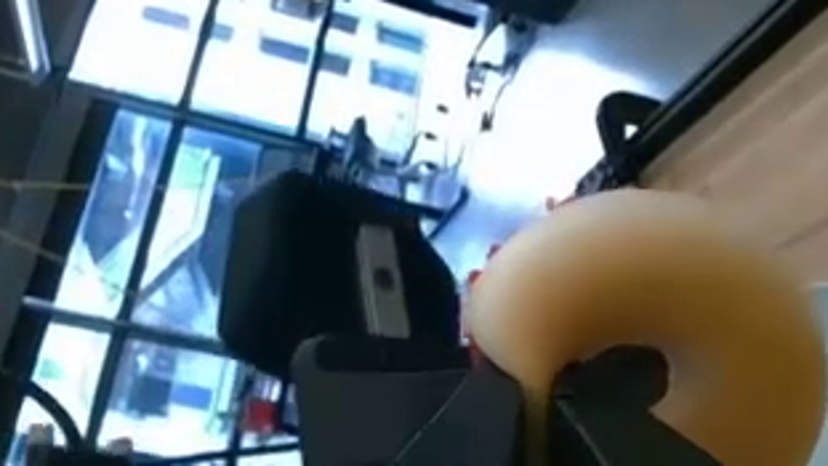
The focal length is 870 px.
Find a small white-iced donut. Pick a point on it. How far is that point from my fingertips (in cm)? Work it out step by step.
Where the fingertips would meet: pixel (548, 404), depth ≈ 10.9 cm
Small white-iced donut: pixel (624, 272), depth ≈ 10.3 cm
Forward = object depth − fingertip depth = 10.3 − 10.9 = -0.6 cm
Right of the fingertips ≈ 0.8 cm
Down from the fingertips ≈ -1.7 cm
Distance = √(forward² + right² + down²) = √((-0.6)² + 0.8² + (-1.7)²) = 2.0 cm
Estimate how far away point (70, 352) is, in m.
4.325
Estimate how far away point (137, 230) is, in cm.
450.6
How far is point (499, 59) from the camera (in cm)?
434.4
